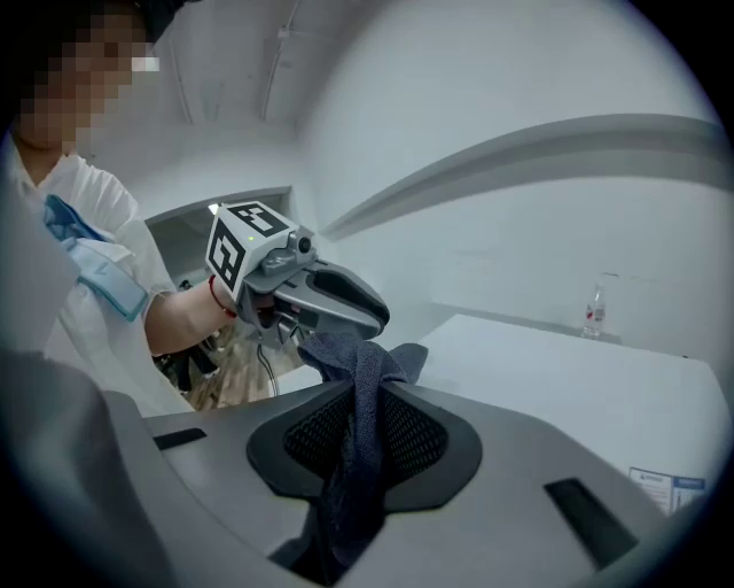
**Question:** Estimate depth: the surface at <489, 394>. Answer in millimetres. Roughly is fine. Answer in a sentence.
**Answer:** Its depth is about 143mm.

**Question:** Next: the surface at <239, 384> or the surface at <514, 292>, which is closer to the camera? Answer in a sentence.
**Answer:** The surface at <514, 292> is nearer the lens.

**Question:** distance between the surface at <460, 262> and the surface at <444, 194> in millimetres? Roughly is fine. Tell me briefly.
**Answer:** About 364mm.

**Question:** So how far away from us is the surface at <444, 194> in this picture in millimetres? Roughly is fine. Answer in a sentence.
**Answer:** It's about 771mm away.

